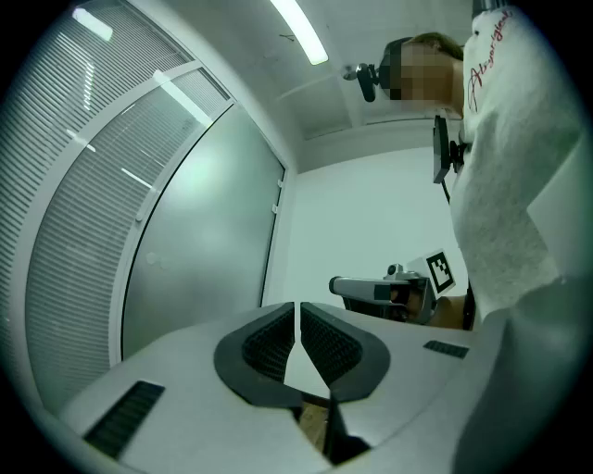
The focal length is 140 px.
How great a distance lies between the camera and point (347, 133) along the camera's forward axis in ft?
6.389

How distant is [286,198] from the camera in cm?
147.1

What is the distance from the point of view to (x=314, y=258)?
1.240 meters

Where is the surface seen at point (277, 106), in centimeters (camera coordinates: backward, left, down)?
(-148.6, 24.9, -176.8)

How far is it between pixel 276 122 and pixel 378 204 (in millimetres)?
1505

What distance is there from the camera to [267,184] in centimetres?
122.2

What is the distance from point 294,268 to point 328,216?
60.2 centimetres

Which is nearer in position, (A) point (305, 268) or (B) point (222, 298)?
(B) point (222, 298)

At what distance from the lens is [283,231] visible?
4.394 ft

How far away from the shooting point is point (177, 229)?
55.3cm

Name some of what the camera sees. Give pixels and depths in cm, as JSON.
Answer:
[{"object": "door", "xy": [199, 249], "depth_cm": 65.1}]

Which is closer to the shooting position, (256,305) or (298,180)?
(256,305)

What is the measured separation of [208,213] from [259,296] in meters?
0.706

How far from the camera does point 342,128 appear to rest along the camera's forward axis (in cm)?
209.3

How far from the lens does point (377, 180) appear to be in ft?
4.050

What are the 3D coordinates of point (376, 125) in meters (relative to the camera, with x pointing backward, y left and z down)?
(-1.751, -1.324, -1.816)

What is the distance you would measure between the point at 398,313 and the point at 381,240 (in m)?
1.024
